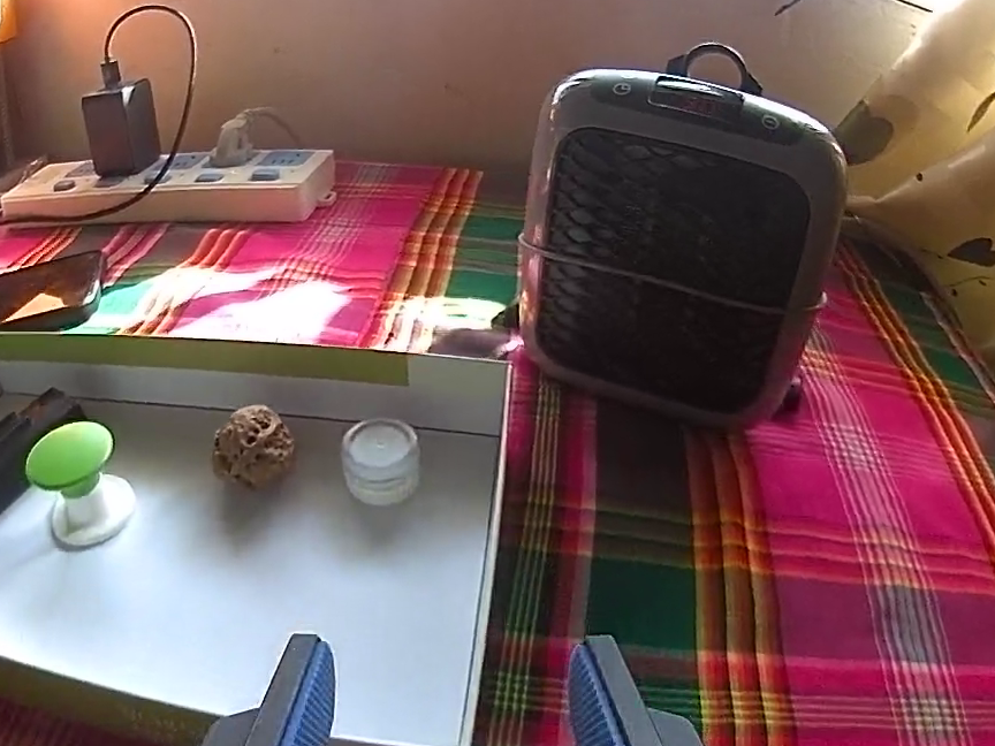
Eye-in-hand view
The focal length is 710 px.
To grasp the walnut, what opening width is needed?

27 millimeters

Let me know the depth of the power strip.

408 millimeters

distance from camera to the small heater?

222 millimeters

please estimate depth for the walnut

230 millimeters

